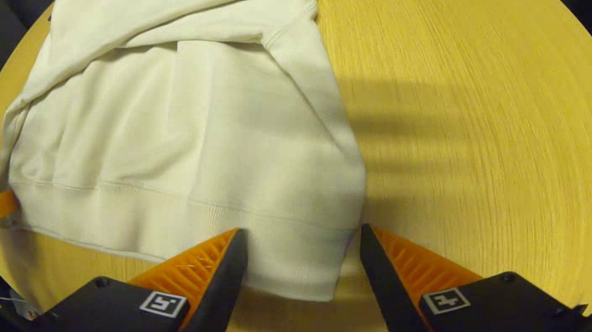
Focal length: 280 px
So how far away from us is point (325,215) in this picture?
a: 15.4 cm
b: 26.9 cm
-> a
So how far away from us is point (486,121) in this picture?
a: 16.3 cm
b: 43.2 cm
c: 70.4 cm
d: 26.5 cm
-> a
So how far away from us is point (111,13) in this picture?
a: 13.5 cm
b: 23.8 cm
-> b
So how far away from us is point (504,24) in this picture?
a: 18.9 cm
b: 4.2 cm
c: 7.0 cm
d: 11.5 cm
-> a
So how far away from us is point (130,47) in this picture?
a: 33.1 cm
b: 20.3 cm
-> b
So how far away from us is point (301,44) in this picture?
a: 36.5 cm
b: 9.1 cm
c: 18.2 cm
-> c
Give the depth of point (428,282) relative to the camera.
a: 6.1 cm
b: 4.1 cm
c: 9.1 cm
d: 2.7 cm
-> c
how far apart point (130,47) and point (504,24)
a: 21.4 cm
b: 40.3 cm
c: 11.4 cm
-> b
